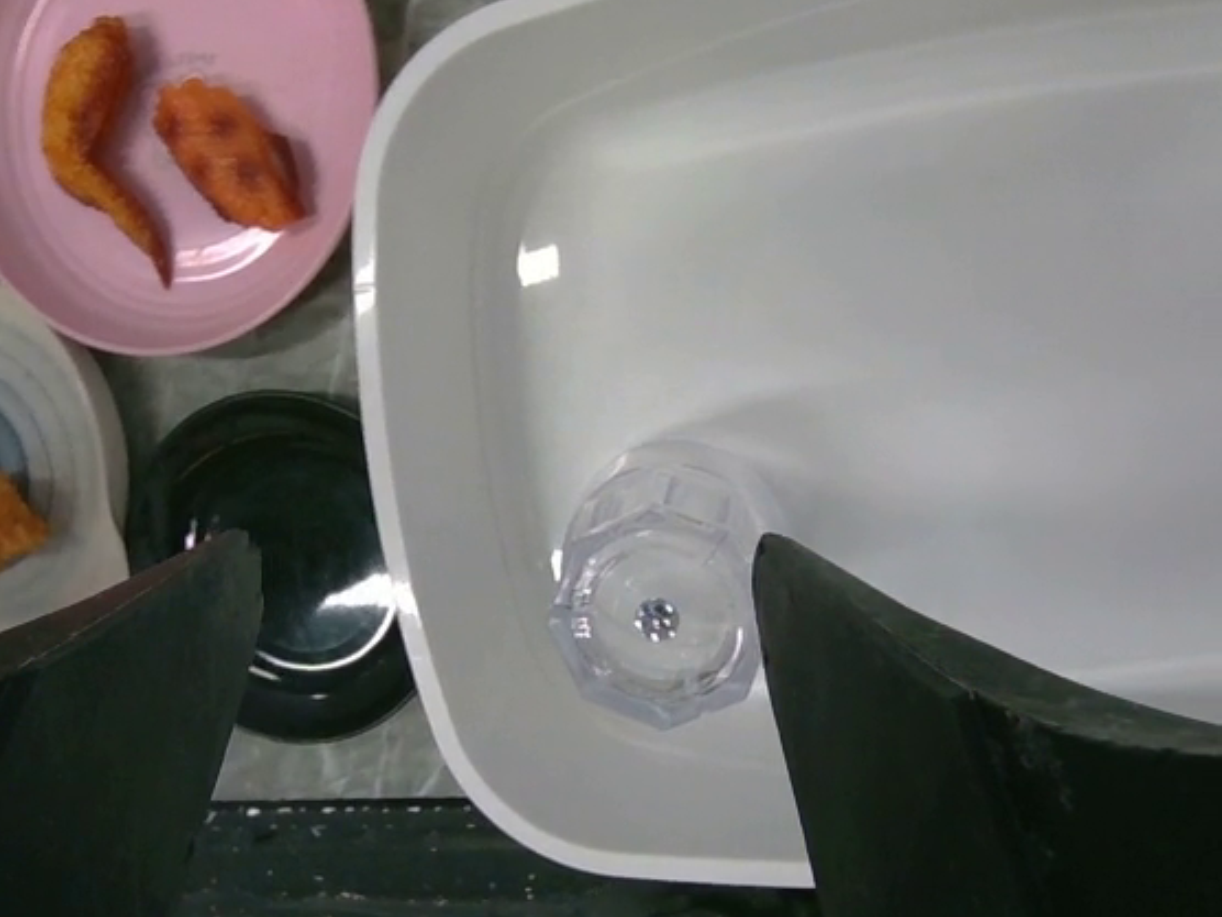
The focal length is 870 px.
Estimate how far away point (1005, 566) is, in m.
0.311
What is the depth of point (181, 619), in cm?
11.6
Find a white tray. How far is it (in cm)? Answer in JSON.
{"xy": [842, 196], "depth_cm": 30.9}
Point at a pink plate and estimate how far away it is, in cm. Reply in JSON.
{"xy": [251, 7], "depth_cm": 34.5}
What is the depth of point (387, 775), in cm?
37.9
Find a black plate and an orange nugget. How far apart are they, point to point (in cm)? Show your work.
Black plate: pixel (267, 465), depth ≈ 36.4 cm
Orange nugget: pixel (238, 163), depth ≈ 33.6 cm
Difference across the image ≈ 11.9 cm
Depth difference = 36.4 − 33.6 = 2.8 cm
Total distance = √(difference across the image² + depth difference²) = √(11.9² + 2.8²) = 12.2 cm
